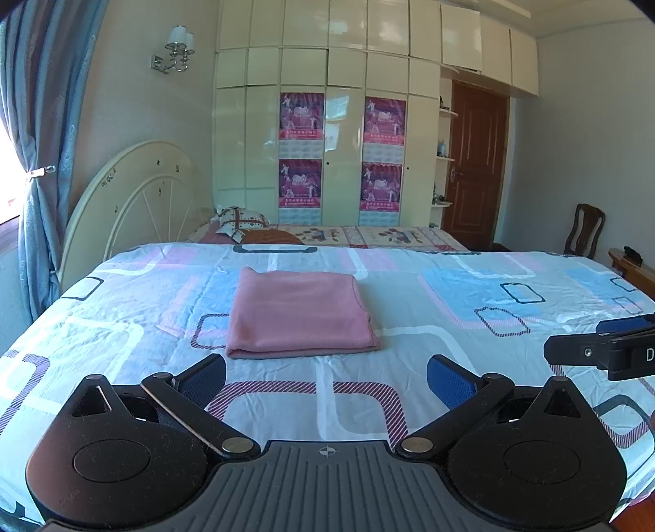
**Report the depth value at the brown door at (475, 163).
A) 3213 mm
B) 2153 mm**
A

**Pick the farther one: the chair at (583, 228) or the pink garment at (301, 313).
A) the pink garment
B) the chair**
B

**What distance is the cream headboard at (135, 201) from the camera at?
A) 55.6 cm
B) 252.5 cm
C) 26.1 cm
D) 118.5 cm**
D

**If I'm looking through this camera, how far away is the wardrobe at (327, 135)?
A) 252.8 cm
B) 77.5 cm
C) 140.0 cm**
A

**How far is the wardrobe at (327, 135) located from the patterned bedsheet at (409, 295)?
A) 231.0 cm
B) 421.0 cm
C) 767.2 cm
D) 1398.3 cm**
A

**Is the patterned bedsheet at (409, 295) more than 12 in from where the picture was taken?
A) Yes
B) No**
A

